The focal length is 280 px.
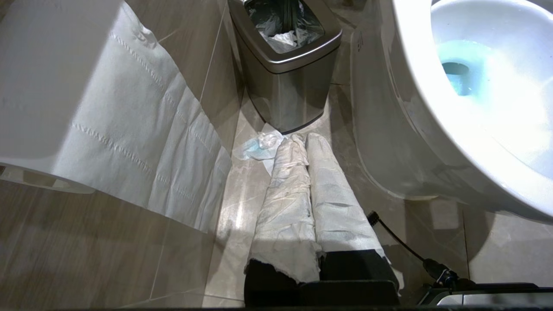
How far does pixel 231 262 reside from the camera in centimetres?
64.8

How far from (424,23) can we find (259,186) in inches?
19.41

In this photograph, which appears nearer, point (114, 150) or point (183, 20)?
point (114, 150)

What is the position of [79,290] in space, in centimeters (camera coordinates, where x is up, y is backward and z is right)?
(-12.7, -26.8, -19.0)

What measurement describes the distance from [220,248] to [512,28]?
2.396 ft

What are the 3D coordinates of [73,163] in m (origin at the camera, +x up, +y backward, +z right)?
(-0.002, -0.130, -0.095)

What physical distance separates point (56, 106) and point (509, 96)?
0.654 meters

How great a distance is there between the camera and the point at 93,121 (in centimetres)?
14.0

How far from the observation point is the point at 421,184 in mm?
550

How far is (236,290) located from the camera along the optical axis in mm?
623

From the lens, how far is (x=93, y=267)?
0.929ft

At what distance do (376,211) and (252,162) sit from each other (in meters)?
0.337

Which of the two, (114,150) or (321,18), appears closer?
(114,150)

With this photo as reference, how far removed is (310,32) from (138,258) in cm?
53.4

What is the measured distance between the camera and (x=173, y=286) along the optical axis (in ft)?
1.556

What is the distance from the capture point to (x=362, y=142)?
714mm

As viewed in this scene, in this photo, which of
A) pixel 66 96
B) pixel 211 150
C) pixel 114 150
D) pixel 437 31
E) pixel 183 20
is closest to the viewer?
pixel 66 96

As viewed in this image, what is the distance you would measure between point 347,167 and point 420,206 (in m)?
0.200

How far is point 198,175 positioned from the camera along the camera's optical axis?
274mm

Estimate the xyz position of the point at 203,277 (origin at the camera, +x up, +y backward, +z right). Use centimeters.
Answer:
(-26.2, -61.9, -16.2)

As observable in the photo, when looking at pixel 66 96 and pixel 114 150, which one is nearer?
pixel 66 96

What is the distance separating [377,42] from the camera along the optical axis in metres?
0.506

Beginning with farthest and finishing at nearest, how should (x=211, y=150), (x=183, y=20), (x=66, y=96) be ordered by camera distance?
(x=183, y=20), (x=211, y=150), (x=66, y=96)
